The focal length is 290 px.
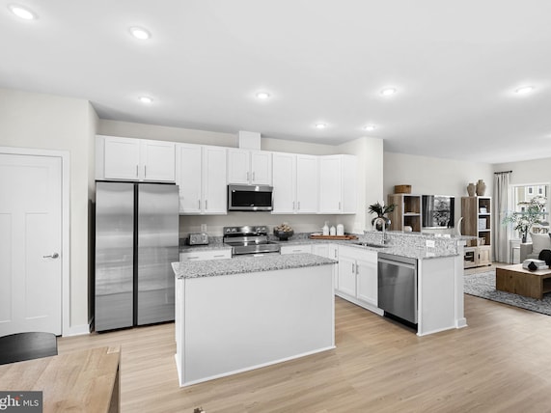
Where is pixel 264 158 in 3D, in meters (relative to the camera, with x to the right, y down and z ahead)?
(-0.17, -0.80, 4.80)

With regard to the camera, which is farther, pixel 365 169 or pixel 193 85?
pixel 365 169

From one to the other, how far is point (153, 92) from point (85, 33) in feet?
3.54

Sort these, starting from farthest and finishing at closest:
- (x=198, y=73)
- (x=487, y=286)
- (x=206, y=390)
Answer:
1. (x=487, y=286)
2. (x=198, y=73)
3. (x=206, y=390)

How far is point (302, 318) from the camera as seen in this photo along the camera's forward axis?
2.78 meters

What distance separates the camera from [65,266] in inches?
132

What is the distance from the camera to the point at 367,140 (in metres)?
5.05

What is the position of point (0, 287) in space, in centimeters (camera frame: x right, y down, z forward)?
(-292, 86, 317)

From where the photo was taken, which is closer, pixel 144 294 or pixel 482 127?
pixel 144 294

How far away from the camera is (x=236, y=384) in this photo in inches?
92.8

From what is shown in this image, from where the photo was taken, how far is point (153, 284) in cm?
364

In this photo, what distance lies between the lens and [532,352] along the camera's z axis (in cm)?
279

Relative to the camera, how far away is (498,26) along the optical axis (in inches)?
76.9

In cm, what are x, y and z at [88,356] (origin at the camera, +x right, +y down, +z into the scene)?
(-84, 68, 133)

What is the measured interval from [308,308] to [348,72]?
2.29m

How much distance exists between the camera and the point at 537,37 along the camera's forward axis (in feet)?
6.76

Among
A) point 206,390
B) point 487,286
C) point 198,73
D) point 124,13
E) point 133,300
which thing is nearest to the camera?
point 124,13

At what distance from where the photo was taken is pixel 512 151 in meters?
6.17

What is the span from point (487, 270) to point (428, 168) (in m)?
2.72

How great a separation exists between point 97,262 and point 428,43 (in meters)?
3.96

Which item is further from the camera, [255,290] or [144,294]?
[144,294]

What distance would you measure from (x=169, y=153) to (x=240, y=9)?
2669 millimetres

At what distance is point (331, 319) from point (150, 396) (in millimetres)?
1695
